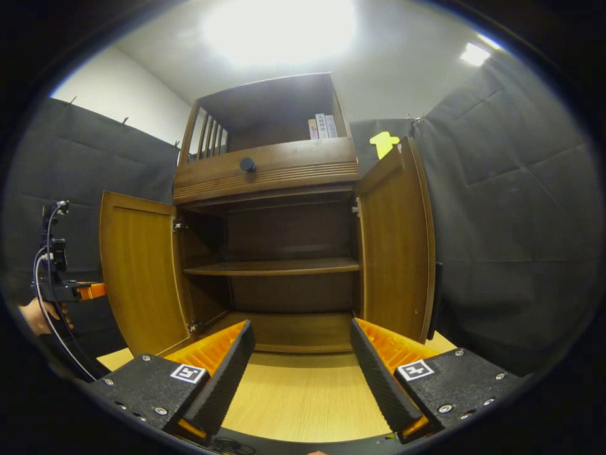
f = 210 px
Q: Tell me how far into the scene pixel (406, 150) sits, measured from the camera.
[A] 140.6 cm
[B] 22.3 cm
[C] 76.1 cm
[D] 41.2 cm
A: B
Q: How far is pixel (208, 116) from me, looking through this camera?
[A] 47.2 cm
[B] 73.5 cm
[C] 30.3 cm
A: B
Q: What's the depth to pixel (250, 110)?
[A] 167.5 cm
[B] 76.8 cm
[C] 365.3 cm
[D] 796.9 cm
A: B
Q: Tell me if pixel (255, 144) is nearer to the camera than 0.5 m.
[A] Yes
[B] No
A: B
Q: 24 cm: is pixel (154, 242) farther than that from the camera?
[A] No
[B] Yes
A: B
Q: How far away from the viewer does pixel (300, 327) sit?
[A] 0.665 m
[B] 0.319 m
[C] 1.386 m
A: A
